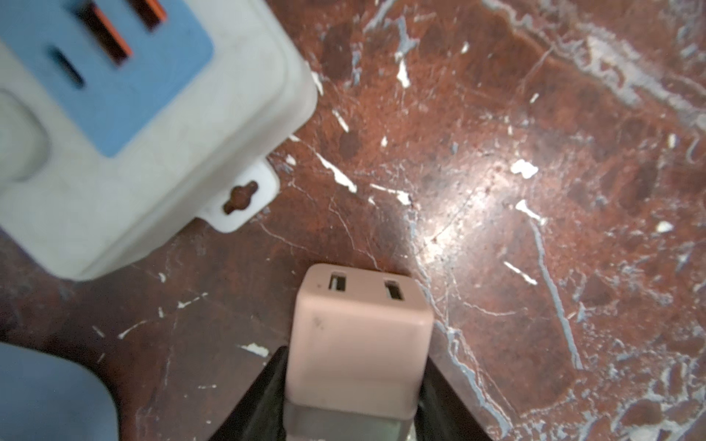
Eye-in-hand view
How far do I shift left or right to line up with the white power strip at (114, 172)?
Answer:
0.052 m left, approximately.
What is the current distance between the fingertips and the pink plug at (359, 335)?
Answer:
Roughly 0.032 m.
